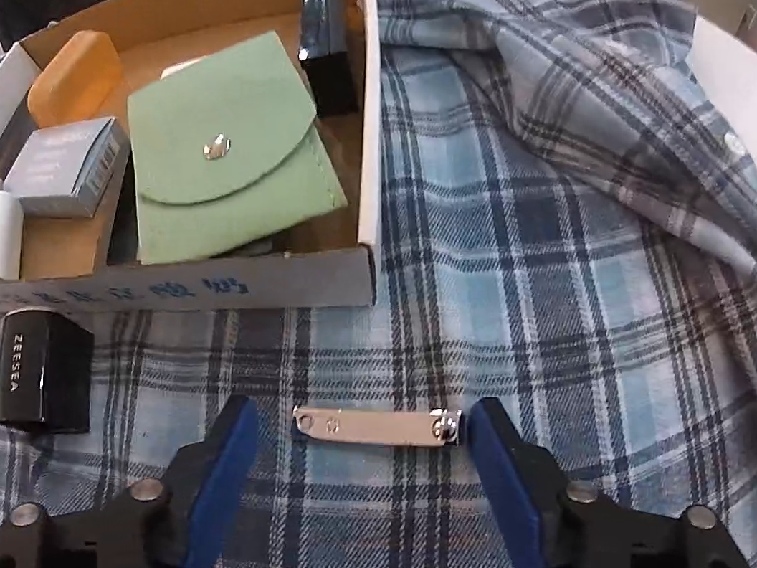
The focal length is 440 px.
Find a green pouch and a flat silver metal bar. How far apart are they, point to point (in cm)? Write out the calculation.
Green pouch: at (232, 148), depth ≈ 14.1 cm
Flat silver metal bar: at (377, 427), depth ≈ 12.3 cm
Gap across the image ≈ 10.0 cm
Depth gap = 14.1 − 12.3 = 1.8 cm
Total distance = √(gap across the image² + depth gap²) = √(10.0² + 1.8²) = 10.2 cm
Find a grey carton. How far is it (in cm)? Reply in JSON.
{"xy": [67, 166], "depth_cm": 16.1}
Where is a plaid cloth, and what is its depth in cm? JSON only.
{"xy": [540, 256], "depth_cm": 14.5}
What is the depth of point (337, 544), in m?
0.113
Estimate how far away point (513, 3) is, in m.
0.192
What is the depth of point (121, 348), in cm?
14.5
